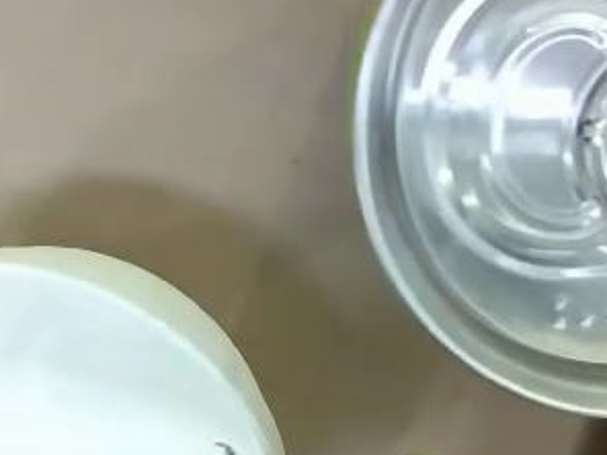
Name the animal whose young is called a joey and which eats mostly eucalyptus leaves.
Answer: The koala
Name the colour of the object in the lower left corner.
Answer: It is white, with a slightly creamy edge.
Where along the depth axis is the spot at (484,220), counting from the camera? Answer in centimeters.
Answer: 15.6 cm
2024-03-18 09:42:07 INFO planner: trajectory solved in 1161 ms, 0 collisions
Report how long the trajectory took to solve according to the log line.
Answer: 1161 ms
Depth of the spot at (343,158) from the viewer? Answer in centimeters.
Answer: 17.1 cm
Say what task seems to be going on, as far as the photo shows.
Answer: The camera is close above some round items on a flat surface, perhaps to pick one up, but the exact task isn't clear.
depth check: the spot at (409,433) beyond the spot at (25,339)?
Answer: yes
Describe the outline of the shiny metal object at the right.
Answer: It has a round, circular outline with a raised rim.
how far away is the spot at pixel (52,427) from the camera in this shot
Answer in centimeters.
Answer: 15.4 cm
